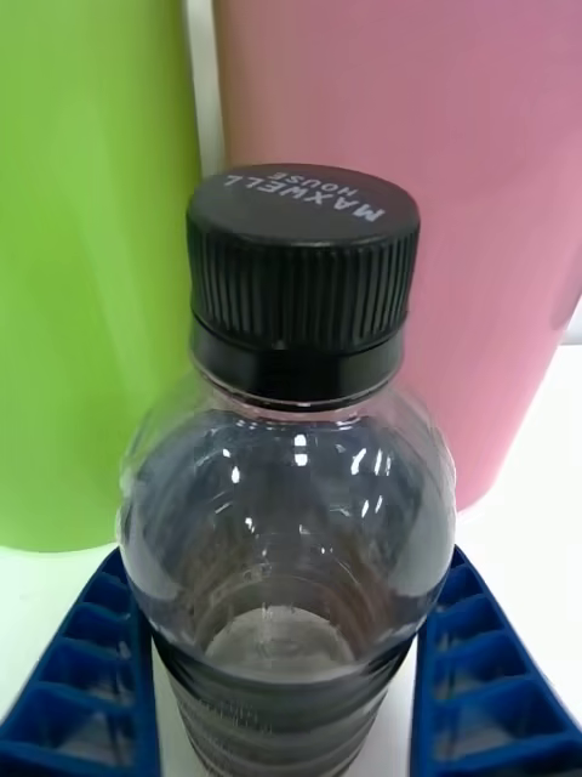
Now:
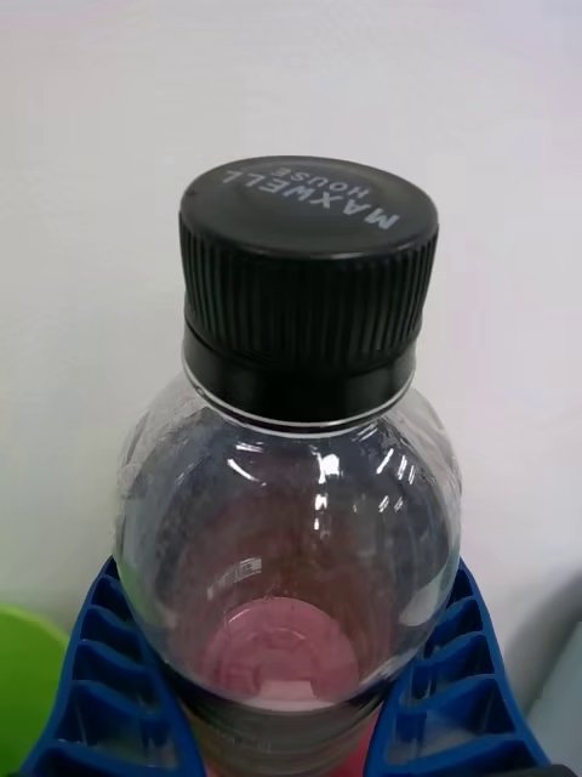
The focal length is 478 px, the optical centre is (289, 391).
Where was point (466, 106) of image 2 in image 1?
out of view
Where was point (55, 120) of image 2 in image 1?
out of view
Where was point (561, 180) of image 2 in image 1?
out of view
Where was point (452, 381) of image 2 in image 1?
out of view
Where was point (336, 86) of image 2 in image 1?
out of view
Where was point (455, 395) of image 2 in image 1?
out of view
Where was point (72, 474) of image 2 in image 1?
out of view
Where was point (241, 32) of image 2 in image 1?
out of view
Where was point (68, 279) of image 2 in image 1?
out of view
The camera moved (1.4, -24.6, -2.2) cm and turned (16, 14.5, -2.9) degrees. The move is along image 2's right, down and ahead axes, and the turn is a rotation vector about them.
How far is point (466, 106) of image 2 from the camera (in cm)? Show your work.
Match in image 1: out of view, so can't triangulate
Depth: about 20.3 cm
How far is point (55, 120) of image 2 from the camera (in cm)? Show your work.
Match in image 1: out of view, so can't triangulate
Depth: about 17.4 cm
